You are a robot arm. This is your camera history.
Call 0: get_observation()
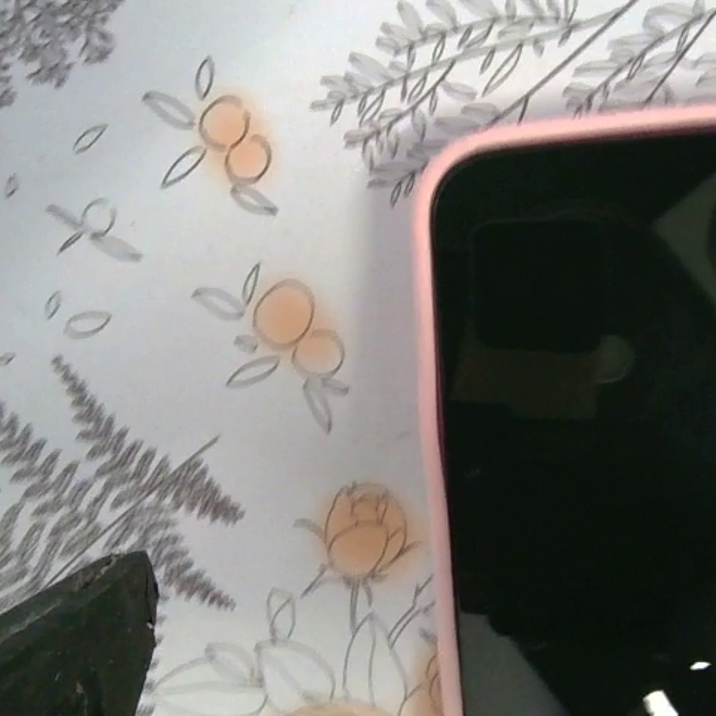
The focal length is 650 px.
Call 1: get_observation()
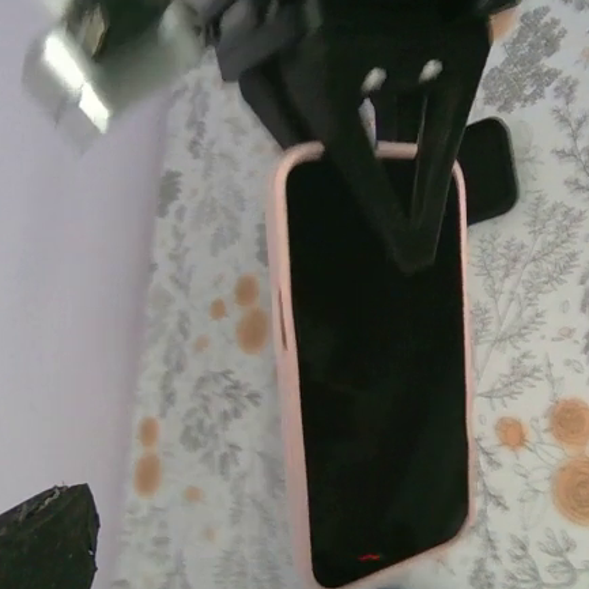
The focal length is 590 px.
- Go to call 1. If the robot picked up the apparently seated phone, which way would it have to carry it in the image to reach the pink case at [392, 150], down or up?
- up
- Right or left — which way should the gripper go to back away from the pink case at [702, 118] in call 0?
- left
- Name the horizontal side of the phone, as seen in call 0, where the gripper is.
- left
